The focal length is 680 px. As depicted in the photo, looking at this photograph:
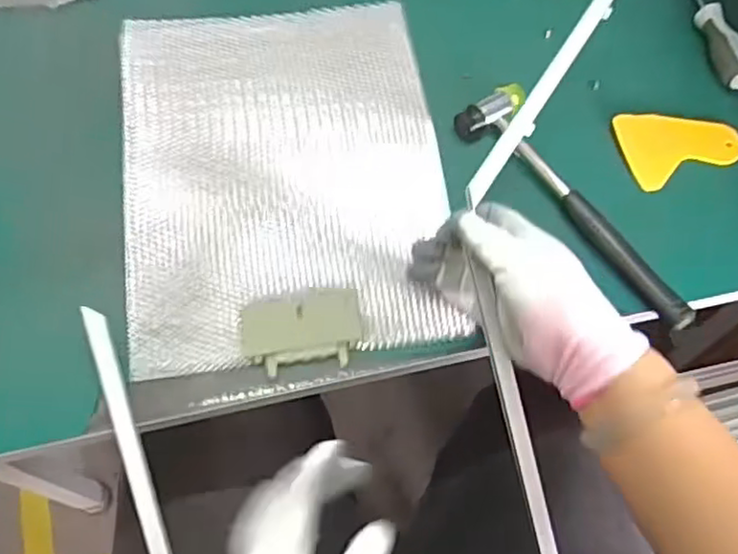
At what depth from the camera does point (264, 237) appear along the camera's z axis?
53.4 centimetres

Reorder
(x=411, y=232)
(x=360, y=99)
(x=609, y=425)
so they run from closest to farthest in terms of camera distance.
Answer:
(x=609, y=425) < (x=411, y=232) < (x=360, y=99)

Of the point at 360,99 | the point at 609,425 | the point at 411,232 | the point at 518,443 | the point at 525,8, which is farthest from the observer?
the point at 525,8

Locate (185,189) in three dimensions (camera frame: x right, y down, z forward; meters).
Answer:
(-0.145, -0.067, 0.548)

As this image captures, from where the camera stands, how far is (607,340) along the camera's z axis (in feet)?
1.29

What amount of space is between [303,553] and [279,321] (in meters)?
0.18

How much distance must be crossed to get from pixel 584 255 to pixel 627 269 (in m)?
0.04

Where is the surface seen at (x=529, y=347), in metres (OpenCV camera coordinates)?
(0.101, 0.045, 0.428)

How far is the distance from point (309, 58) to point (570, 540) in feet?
1.53

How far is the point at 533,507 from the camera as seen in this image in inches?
17.77

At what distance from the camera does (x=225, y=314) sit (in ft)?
1.67

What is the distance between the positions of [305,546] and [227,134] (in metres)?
0.34

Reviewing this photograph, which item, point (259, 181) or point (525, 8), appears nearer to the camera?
point (259, 181)

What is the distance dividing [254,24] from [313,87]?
3.69 inches

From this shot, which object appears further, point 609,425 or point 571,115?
point 571,115

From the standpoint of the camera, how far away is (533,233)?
1.492 feet

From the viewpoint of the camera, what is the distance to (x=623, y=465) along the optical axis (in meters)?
0.39

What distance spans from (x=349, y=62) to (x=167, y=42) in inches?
6.26

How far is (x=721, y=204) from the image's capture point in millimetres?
588

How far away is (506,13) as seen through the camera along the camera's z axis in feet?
2.18

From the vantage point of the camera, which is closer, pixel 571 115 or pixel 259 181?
pixel 259 181

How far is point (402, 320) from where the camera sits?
0.51 metres

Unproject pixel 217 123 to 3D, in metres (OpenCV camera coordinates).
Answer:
(-0.125, -0.125, 0.577)
